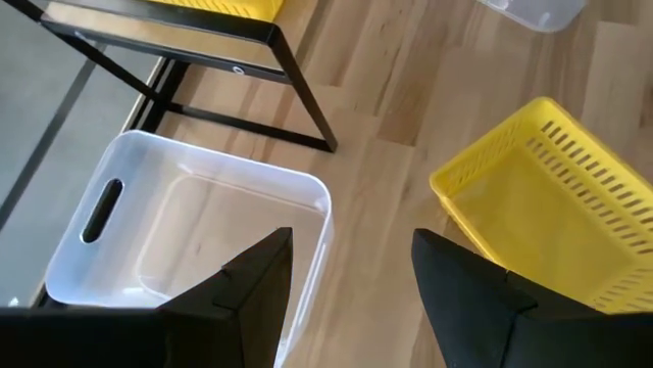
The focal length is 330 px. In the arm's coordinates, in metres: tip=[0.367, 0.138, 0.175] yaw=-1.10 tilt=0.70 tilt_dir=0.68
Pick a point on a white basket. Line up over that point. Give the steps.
White basket: pixel (153, 225)
Spot straight below the gripper: (379, 280)
Offset right in the image ≈ -0.226 m
Offset up in the image ≈ 0.056 m
Image right, in the arm's axes = (cos(yaw), sin(yaw)) = (cos(-1.10), sin(-1.10)) = (0.454, -0.891)
Image up, in the arm's axes = (-sin(yaw), cos(yaw)) = (0.891, 0.454)
Move = offset right · image right + offset up · image up = -0.226 · (0.454, -0.891) + 0.056 · (0.891, 0.454) = (-0.053, 0.227) m
New position = tip + move = (0.367, 0.138) + (-0.053, 0.227) = (0.314, 0.365) m
Length of the move = √((-0.053)² + 0.227²) = 0.233 m
Lined up before moving (within 0.02 m)? 0.233 ≥ 0.02, so no
